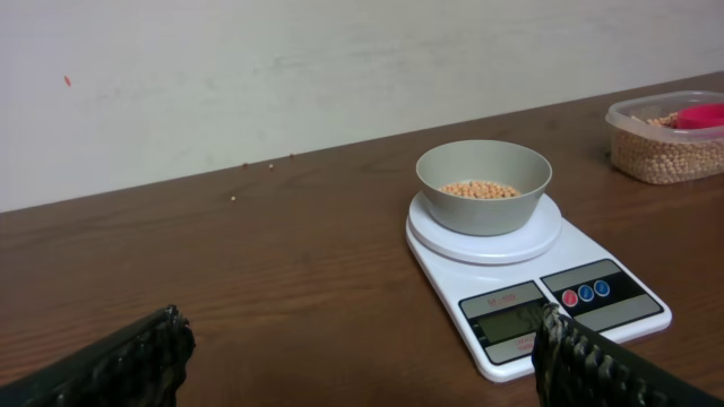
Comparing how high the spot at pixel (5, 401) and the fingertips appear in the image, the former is lower.
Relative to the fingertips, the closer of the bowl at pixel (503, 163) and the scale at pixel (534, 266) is the scale.
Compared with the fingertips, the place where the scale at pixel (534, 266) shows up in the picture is higher.
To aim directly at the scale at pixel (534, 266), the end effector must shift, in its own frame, down.
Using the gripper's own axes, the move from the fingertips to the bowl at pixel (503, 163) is 0.142 m right, 0.055 m down and 0.285 m forward.
